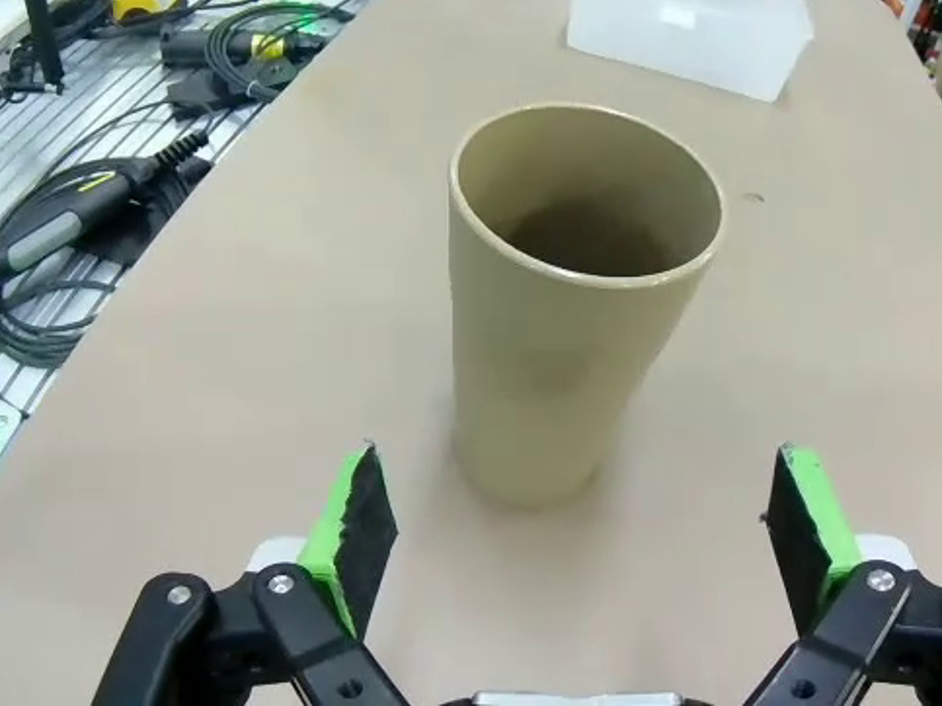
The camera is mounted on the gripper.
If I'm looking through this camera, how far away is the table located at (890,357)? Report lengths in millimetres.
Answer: Approximately 404 millimetres
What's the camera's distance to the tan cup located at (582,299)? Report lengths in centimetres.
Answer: Approximately 18.8 centimetres
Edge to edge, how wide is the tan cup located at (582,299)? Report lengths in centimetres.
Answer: Approximately 7.2 centimetres
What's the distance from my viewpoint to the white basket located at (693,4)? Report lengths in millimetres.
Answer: Approximately 550 millimetres
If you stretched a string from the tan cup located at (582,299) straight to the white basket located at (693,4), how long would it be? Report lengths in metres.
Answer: Approximately 0.434 metres
